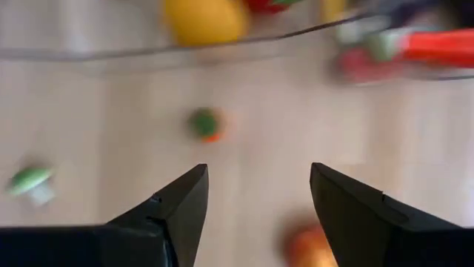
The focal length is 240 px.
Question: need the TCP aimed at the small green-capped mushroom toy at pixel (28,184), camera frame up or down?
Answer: down

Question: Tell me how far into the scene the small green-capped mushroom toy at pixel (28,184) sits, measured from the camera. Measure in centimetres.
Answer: 22.8

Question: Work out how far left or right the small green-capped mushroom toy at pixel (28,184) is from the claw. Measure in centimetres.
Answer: left by 21.0

